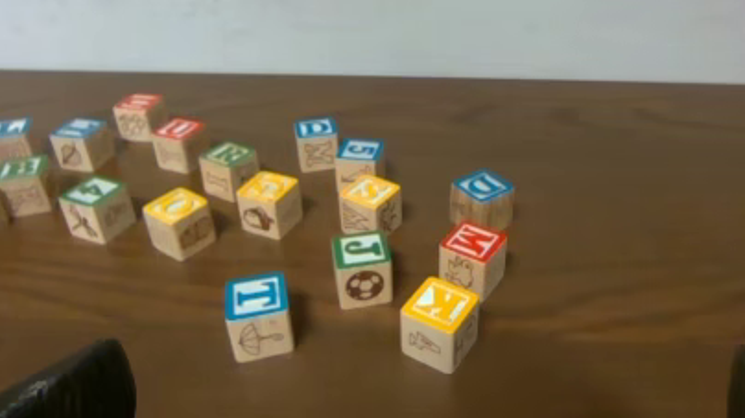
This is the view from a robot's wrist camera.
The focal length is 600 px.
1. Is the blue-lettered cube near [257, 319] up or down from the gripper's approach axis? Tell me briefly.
Move down.
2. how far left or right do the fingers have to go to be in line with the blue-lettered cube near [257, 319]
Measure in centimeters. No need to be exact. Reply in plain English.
8 centimeters to the left to line up with the blue-lettered cube near [257, 319].
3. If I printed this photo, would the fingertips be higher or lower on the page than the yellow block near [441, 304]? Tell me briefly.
In the photo, the fingertips appear lower than the yellow block near [441, 304].
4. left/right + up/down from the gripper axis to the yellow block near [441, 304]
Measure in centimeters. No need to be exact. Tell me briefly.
It's 1 centimeter to the right and 11 centimeters down.
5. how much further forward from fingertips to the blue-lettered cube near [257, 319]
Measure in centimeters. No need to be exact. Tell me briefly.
16 centimeters in the pointing direction.
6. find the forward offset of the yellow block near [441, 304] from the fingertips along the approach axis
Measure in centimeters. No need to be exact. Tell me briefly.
Something like 17 centimeters.
